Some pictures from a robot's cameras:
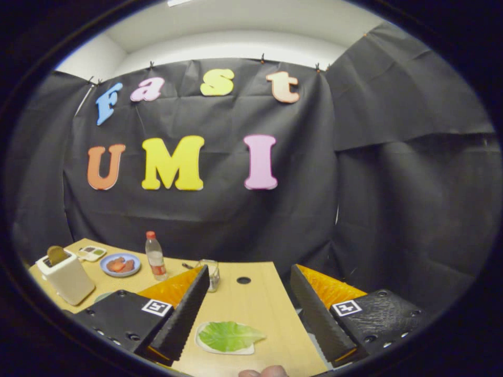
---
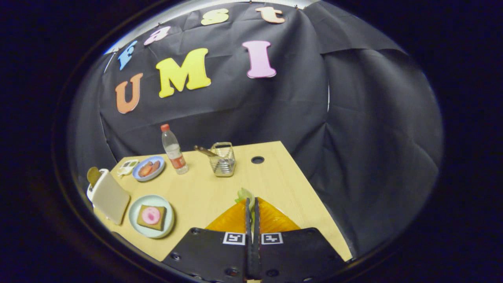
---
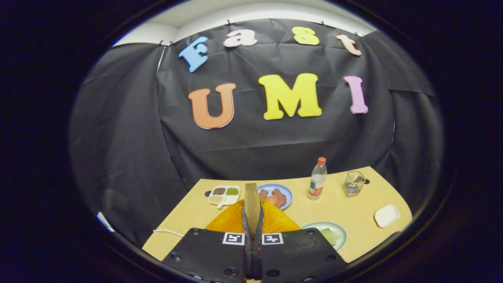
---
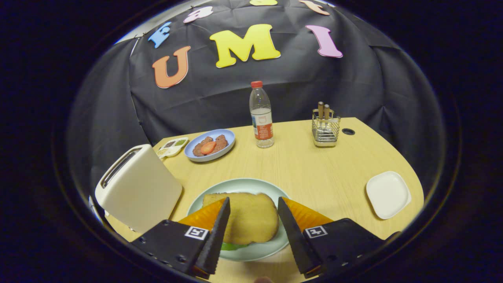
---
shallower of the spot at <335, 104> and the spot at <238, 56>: the spot at <238, 56>
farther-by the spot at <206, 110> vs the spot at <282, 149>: 0.298 m
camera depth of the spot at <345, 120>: 0.497 m
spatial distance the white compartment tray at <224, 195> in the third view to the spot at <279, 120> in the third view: 0.577 m
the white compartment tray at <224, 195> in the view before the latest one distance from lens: 0.582 m
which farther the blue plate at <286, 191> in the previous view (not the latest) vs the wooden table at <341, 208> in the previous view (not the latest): the blue plate
